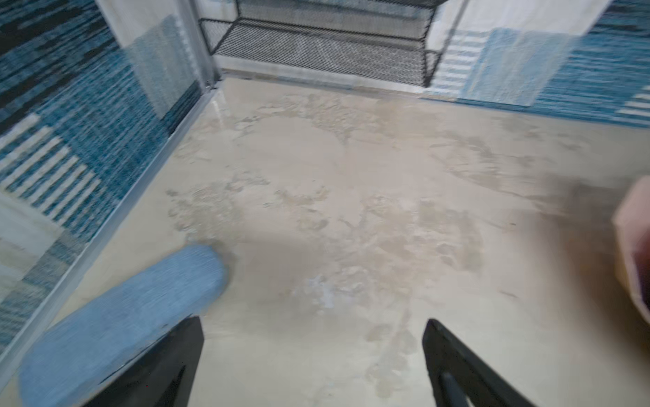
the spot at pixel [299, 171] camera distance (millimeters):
331
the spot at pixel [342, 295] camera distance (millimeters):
244
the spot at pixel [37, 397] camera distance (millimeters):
159
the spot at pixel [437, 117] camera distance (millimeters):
419
